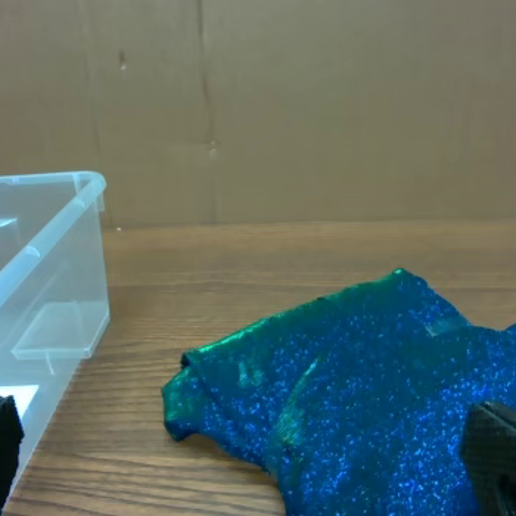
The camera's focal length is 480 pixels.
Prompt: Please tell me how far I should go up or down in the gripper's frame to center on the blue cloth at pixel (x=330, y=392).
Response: 0.135m down

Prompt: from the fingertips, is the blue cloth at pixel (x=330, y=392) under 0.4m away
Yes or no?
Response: yes

